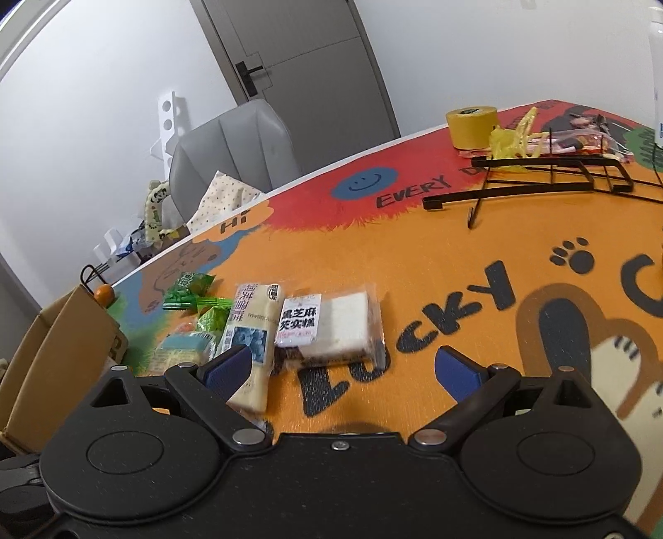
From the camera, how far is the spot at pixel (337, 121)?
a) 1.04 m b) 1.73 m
b)
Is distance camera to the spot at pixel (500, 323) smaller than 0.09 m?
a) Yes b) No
b)
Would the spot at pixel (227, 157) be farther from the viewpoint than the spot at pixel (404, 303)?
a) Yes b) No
a)
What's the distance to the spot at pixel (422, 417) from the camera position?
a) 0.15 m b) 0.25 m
a)
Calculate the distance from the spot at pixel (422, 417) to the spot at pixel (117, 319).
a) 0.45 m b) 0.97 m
a)
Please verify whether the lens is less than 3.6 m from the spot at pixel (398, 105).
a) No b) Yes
b)
